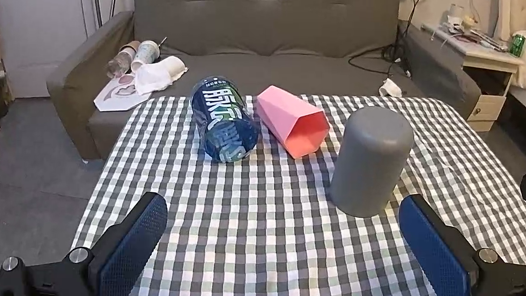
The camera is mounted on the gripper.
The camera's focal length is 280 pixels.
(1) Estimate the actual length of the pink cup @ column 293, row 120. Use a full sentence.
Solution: Taking its longest dimension, the pink cup @ column 293, row 120 measures about 109 mm.
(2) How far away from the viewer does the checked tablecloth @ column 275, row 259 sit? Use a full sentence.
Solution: From the viewpoint of this photo, the checked tablecloth is 235 mm away.
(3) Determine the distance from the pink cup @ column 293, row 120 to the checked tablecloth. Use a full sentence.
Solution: A straight line from the pink cup @ column 293, row 120 to the checked tablecloth would be 157 mm long.
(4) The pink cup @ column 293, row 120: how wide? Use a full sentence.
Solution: The true width of the pink cup @ column 293, row 120 is 59 mm.
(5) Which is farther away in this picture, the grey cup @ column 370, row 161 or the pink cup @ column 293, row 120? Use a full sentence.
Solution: Of the grey cup @ column 370, row 161 and the pink cup @ column 293, row 120, the camera is farther from the pink cup.
